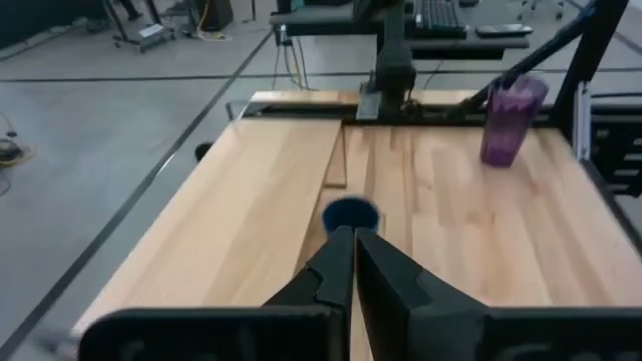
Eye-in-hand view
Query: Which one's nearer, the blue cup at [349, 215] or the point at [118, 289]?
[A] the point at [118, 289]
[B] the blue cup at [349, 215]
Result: [A] the point at [118, 289]
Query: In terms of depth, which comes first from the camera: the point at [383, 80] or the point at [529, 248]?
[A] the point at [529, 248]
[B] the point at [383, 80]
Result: [A] the point at [529, 248]
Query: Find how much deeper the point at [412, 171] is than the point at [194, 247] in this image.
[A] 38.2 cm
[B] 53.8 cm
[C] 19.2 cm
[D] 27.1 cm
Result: [D] 27.1 cm
